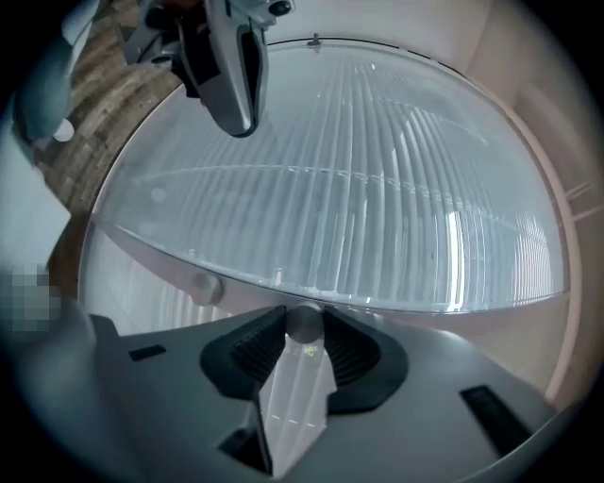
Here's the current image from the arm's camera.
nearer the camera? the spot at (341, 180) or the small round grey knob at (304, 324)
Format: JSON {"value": "small round grey knob at (304, 324)"}
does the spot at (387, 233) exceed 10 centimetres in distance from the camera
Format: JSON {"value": true}
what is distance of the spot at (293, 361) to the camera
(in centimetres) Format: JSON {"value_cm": 12.6}
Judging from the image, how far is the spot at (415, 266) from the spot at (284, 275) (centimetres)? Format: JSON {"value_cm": 15.0}
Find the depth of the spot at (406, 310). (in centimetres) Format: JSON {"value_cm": 10.8}
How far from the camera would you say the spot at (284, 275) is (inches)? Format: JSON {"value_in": 5.9}
